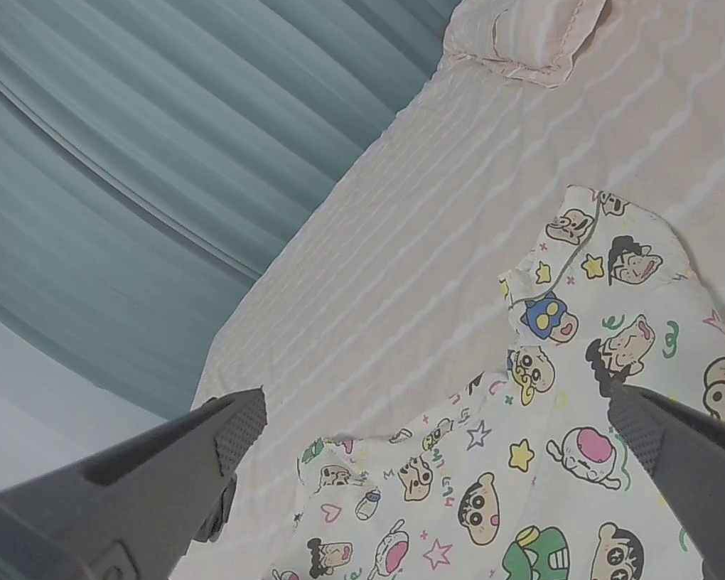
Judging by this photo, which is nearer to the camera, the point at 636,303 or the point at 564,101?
the point at 636,303

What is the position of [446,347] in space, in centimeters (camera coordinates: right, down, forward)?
(8.9, 6.4, 39.4)

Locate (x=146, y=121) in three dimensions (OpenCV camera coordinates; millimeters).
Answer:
(-946, -661, 1364)

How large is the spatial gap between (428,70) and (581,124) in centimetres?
117.0

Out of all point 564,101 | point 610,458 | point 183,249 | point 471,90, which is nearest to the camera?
point 610,458

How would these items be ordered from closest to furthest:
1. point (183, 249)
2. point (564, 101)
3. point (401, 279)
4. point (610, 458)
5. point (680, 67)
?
point (610, 458), point (680, 67), point (564, 101), point (401, 279), point (183, 249)

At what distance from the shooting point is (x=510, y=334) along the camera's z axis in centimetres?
32.4

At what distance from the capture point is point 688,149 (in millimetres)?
222

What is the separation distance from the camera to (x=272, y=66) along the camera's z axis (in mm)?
1262

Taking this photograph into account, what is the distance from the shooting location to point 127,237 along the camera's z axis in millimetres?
1707

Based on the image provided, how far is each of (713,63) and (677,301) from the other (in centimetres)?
27.7

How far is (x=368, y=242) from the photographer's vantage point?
73.6cm

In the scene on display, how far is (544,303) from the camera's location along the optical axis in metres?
0.290

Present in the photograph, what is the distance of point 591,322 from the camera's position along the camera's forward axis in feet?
0.797

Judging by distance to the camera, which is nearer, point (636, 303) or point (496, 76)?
point (636, 303)

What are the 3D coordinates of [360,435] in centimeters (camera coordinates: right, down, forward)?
(-0.5, 17.7, 44.9)

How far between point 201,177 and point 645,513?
1.734 m

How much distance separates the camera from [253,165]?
1508mm

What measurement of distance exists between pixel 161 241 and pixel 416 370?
1.698m

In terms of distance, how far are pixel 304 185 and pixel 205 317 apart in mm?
976

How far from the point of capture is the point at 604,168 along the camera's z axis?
0.298 meters

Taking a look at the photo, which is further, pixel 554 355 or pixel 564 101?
pixel 564 101

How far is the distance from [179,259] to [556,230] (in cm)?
185.3
